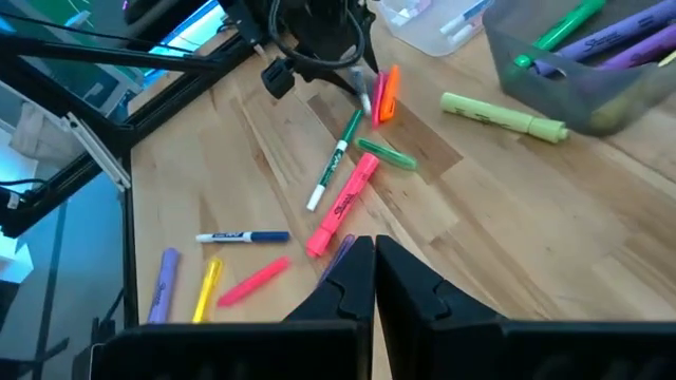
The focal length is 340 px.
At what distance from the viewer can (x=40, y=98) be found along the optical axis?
1.721ft

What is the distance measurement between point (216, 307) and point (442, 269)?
0.789 feet

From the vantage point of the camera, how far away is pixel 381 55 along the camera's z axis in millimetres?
464

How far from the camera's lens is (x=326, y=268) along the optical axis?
32.6 centimetres

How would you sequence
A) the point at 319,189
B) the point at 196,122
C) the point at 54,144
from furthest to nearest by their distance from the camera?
1. the point at 54,144
2. the point at 196,122
3. the point at 319,189

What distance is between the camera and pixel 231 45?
636 mm

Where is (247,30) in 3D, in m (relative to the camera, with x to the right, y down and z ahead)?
(-0.176, -0.291, 0.615)

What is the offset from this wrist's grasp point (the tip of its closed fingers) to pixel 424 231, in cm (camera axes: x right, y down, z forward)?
(6.1, 1.9, 20.1)

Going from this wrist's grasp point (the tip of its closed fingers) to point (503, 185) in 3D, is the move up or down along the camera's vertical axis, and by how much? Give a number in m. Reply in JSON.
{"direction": "up", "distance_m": 0.023}

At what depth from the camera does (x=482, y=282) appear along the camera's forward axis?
268 millimetres

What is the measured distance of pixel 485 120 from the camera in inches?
13.26

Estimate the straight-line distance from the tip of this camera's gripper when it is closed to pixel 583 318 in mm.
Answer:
211

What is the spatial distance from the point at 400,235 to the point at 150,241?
0.359 metres

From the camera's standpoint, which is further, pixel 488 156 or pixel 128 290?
pixel 128 290

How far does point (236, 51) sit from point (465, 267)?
547 mm

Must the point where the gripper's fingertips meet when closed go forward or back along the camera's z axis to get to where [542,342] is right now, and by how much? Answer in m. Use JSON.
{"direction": "back", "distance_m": 0.074}

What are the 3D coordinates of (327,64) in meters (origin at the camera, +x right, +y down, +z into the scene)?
(-0.017, -0.129, 0.350)

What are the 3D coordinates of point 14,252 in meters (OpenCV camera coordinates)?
(-2.367, 0.445, 2.419)

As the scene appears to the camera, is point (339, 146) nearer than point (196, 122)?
Yes

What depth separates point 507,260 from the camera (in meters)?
0.268

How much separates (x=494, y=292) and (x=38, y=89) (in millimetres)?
678

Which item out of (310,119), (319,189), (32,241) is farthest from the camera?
(32,241)

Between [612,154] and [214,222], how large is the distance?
0.421 meters

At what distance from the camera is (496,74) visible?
1.200 ft

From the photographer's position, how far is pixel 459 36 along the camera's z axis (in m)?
0.407

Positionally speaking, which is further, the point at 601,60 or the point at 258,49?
the point at 258,49

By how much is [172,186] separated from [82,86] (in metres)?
1.611
